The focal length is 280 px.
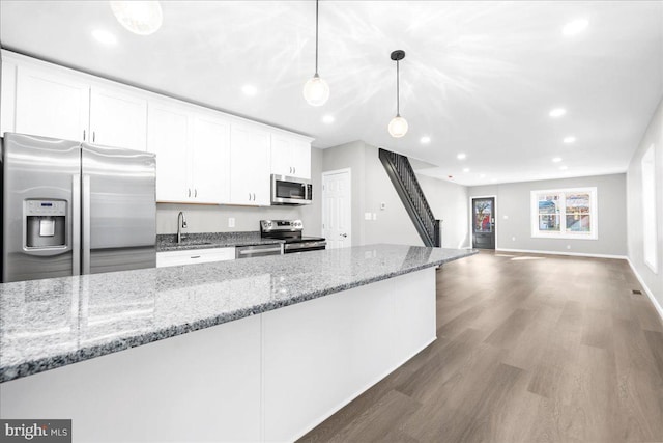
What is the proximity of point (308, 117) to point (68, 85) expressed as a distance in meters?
2.42

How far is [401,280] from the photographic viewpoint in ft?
7.04

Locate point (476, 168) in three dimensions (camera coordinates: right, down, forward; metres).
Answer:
(3.83, -1.40, 7.40)

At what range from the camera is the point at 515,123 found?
4102 millimetres

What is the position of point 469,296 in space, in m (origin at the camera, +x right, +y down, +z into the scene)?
(2.06, 1.11, 4.16)

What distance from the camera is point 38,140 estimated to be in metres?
2.22

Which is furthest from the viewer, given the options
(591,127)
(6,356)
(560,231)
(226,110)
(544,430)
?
(560,231)

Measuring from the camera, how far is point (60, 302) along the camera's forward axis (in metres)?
0.91

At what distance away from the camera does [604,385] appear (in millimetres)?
1921

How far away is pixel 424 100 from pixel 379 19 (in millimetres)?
1514

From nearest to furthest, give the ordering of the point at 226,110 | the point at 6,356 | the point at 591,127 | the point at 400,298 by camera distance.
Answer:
the point at 6,356 → the point at 400,298 → the point at 226,110 → the point at 591,127

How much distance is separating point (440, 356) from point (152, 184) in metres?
3.07

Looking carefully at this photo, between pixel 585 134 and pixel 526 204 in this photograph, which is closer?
pixel 585 134

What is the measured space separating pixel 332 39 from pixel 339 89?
80 cm

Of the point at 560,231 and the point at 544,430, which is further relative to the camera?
the point at 560,231

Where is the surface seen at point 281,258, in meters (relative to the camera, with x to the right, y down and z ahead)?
(-0.35, 0.26, 1.95)

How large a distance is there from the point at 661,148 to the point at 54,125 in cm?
634

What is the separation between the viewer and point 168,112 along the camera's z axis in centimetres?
315

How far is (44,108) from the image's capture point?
96.0 inches

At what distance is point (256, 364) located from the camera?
1229 mm

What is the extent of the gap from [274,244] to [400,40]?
2596mm

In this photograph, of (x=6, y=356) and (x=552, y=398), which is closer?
(x=6, y=356)

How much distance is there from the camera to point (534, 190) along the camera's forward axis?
959 centimetres
